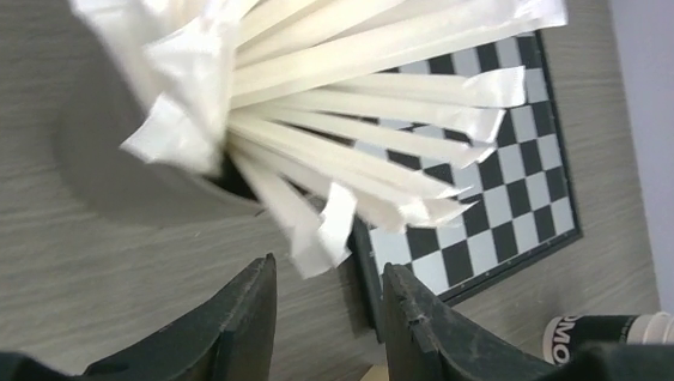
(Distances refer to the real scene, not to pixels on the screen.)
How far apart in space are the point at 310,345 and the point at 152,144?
29.5 centimetres

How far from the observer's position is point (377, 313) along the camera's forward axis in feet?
1.326

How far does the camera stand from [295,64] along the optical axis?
0.223 metres

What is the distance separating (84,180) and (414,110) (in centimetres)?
19.9

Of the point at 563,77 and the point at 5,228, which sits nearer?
the point at 5,228

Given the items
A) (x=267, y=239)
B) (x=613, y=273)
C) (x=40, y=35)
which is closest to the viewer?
(x=40, y=35)

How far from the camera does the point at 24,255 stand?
0.926ft

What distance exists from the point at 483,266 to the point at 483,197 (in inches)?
2.55

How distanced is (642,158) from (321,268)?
745 mm

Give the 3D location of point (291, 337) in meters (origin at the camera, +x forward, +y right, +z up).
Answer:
(0.374, -0.033, -0.107)

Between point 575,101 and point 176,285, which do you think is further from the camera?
point 575,101

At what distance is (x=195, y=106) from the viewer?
13.1 centimetres

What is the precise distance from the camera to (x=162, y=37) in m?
0.118

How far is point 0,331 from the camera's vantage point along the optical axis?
0.271 metres

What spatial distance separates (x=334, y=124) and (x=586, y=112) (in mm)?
543

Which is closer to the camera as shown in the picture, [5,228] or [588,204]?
[5,228]

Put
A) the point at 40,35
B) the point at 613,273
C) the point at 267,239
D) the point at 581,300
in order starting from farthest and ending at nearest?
the point at 613,273 > the point at 581,300 > the point at 267,239 > the point at 40,35

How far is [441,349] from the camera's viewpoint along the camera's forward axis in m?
0.082

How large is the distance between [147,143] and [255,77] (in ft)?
0.403

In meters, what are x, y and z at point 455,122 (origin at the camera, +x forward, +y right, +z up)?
(0.200, 0.046, 0.026)

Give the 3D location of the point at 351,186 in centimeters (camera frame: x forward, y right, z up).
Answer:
(17.5, 0.5, 0.1)

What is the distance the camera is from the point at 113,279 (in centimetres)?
30.8

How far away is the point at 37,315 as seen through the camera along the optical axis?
0.927 feet
